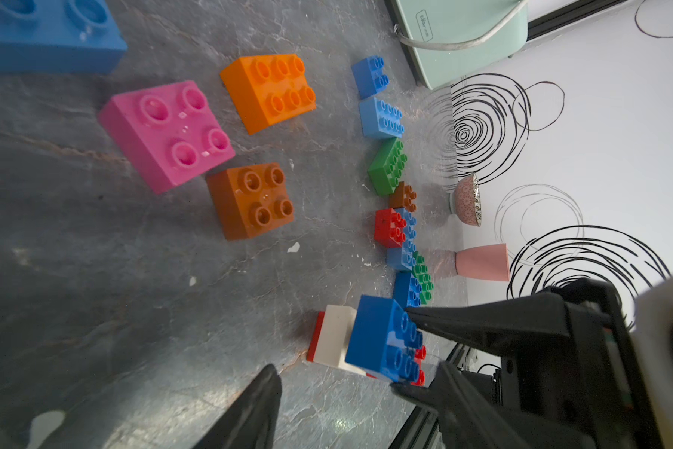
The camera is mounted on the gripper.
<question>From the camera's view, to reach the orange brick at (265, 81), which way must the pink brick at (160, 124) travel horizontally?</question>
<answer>Right.</answer>
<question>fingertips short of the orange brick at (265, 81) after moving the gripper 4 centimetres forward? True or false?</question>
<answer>True.</answer>
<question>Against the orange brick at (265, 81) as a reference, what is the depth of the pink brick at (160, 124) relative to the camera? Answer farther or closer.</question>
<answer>Closer.</answer>
